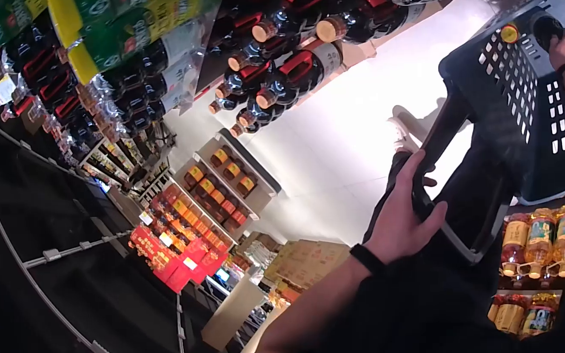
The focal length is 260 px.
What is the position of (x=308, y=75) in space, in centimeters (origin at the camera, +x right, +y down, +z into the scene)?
(5.1, -21.8, 53.7)

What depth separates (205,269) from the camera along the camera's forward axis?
8.694 feet

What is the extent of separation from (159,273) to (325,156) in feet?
7.445

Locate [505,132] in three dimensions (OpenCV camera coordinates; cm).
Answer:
(46.6, -9.1, 40.0)

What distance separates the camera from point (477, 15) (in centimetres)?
60.6

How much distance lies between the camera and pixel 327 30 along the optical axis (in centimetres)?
29.8

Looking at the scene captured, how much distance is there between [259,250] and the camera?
4.912m

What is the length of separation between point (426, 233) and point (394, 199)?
0.067m

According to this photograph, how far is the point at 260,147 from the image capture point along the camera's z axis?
2472 mm

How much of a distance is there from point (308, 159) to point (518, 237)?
158.3 centimetres

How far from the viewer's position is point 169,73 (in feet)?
1.523

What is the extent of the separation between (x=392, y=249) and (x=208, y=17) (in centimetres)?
47.4

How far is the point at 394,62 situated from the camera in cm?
103.1

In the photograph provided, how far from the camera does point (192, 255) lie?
257.6 centimetres

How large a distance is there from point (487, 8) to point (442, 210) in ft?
2.726

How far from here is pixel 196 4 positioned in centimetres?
30.1

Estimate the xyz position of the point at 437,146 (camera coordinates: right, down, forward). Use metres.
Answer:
(0.231, -0.045, 0.341)
